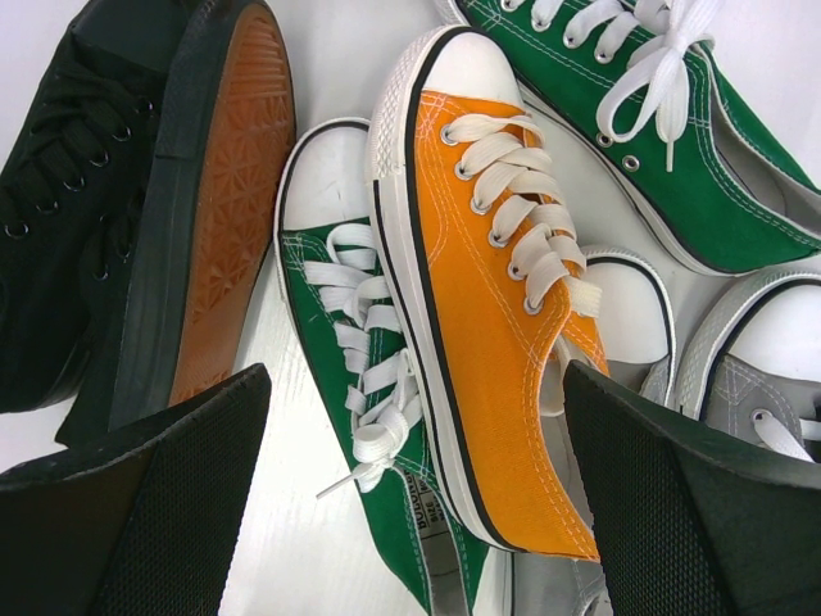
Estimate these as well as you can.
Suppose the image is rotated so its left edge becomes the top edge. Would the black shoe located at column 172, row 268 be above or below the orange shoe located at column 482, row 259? above
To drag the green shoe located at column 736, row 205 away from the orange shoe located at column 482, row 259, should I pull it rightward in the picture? yes
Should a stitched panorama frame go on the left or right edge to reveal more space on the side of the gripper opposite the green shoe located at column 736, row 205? left
